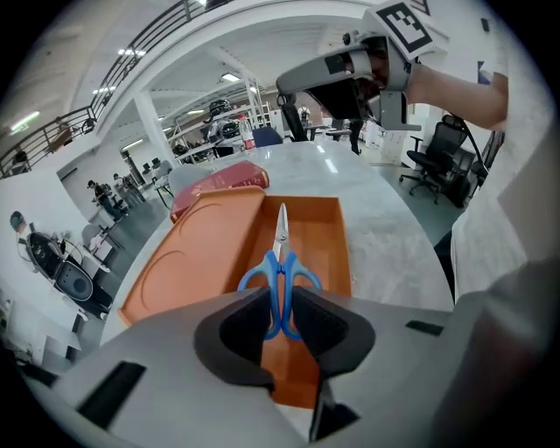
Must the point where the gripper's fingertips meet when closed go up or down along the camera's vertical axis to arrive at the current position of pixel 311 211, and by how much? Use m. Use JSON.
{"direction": "up", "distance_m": 0.074}

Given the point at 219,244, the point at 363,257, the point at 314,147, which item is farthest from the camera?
the point at 314,147

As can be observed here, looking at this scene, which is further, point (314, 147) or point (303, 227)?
point (314, 147)

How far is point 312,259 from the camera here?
189 millimetres

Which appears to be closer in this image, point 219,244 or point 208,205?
point 219,244

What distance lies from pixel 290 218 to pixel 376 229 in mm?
158

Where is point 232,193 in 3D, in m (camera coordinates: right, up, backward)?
(-0.086, 0.053, -0.226)

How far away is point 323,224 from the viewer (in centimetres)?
22.7

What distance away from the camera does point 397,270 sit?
0.149 meters

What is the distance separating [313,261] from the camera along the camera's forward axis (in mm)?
186

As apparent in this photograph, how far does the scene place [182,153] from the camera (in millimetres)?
2229

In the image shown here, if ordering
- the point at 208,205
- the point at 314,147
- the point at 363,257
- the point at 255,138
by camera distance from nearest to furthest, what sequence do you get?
the point at 363,257 → the point at 208,205 → the point at 314,147 → the point at 255,138

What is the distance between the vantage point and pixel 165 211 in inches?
87.29

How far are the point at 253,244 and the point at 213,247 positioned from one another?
65 mm

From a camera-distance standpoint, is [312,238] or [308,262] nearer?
[308,262]

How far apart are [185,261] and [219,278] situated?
0.058 m

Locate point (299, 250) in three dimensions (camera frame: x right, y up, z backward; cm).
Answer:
(3.0, -4.3, -20.2)

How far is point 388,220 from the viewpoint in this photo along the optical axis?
0.214 m

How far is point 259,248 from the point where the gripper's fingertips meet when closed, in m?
0.112

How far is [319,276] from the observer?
0.558ft

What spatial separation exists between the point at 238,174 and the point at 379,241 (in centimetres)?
37.6

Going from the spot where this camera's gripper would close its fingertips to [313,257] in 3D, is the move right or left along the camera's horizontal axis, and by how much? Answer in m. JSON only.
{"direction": "right", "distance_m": 0.042}

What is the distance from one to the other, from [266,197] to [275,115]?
6.984m

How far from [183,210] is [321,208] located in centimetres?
31.8

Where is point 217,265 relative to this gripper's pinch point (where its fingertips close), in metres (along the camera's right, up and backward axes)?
(-0.078, 0.006, -0.026)

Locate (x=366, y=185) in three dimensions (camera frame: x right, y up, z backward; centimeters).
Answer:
(22.7, 10.1, -30.7)

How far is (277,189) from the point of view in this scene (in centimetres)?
35.6
